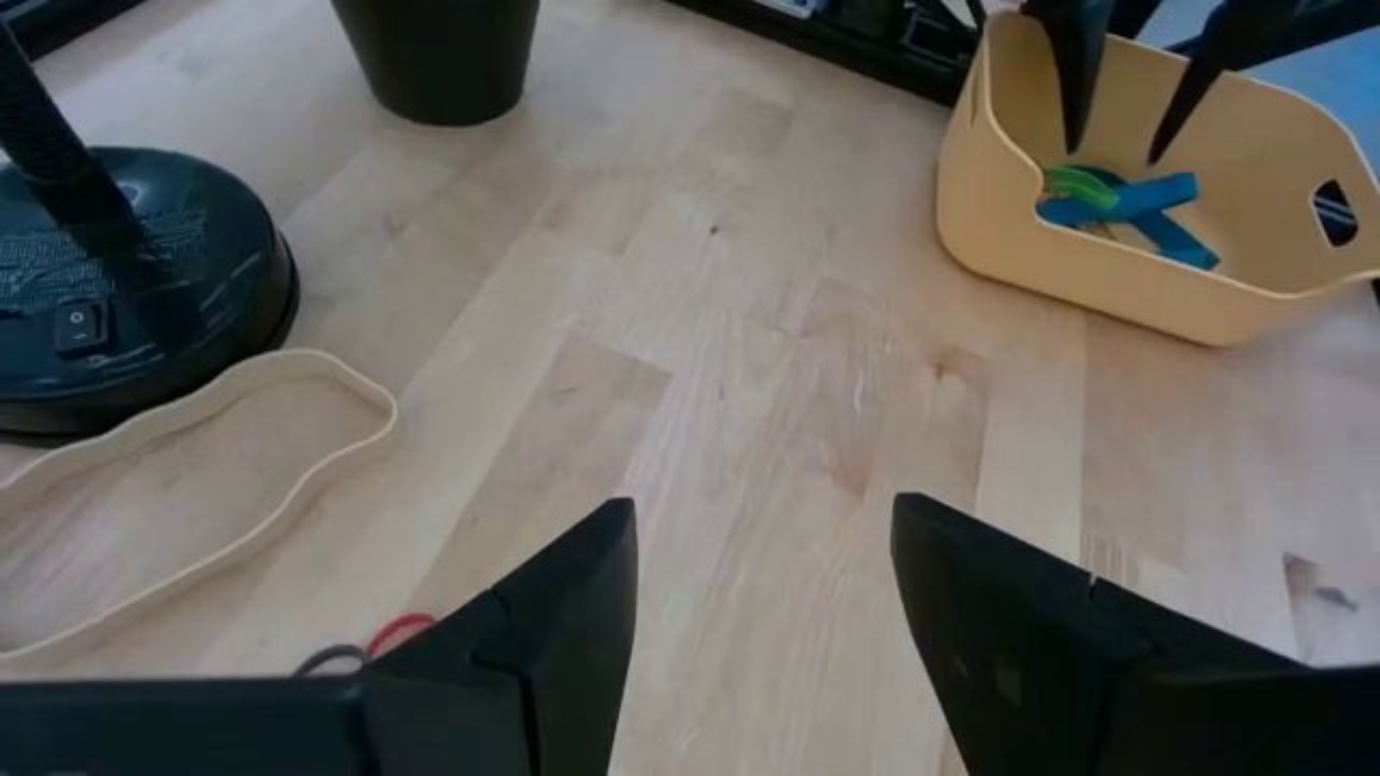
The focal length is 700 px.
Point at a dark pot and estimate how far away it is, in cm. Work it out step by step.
Pixel: (443, 50)
Edge pixels: (361, 62), (527, 62)
Apparent size = 527 - 361 = 166 px
Actual size ≈ 7.9 cm
Distance = focal length * actual size / apparent size = 700 * 7.9 / 166 = 33.3 cm
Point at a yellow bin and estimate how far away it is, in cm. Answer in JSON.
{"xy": [1262, 143], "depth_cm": 39.0}
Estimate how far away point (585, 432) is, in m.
0.282
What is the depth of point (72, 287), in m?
0.242
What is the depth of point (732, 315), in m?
0.329
